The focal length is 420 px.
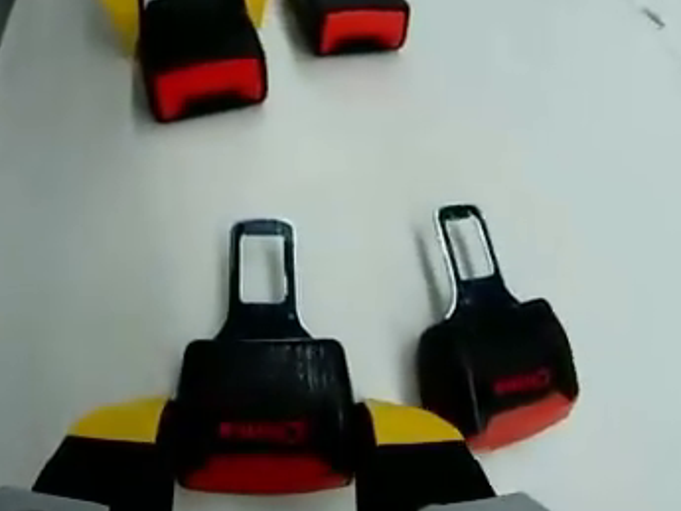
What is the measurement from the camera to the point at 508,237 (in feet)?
0.581

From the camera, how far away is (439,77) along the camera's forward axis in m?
0.207

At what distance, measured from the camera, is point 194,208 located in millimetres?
155

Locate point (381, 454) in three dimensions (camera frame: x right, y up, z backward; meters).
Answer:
(0.011, -0.044, -0.085)

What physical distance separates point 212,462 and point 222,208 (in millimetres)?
97

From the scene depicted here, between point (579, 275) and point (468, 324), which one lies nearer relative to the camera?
point (468, 324)

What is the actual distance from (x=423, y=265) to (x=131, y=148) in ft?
0.434

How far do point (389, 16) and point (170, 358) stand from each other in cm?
18.1

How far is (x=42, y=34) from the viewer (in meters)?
0.176

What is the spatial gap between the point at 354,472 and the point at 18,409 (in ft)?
0.392

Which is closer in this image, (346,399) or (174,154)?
(346,399)

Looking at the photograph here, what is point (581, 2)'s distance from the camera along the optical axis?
29.2 centimetres

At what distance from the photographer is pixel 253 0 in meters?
0.173

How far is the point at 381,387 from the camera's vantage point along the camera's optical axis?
0.145 m

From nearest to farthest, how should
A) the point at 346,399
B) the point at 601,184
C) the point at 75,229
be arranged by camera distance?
the point at 346,399
the point at 75,229
the point at 601,184

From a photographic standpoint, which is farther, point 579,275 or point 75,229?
point 579,275

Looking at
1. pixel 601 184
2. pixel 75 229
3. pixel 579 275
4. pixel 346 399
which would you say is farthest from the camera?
pixel 601 184

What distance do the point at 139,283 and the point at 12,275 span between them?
5.6cm

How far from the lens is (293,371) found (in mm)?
113

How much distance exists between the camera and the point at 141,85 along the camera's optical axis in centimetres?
17.3

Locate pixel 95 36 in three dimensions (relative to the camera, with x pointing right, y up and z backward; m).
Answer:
(-0.134, 0.122, -0.181)

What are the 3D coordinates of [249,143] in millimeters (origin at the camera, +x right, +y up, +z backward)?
(-38, 48, -171)

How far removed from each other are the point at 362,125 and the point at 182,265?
0.101 m
